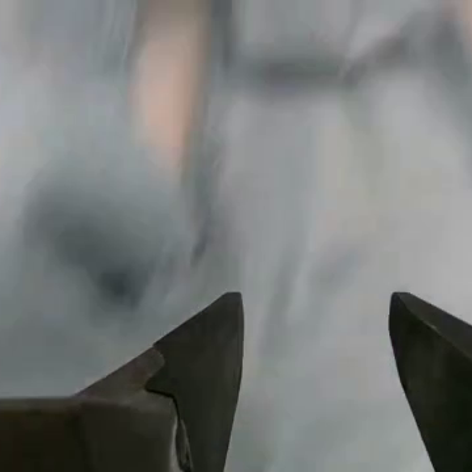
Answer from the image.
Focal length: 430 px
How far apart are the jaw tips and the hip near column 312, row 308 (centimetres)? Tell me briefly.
12.6 cm in a straight line.
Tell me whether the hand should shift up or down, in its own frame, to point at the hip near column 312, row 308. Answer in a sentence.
Move down.
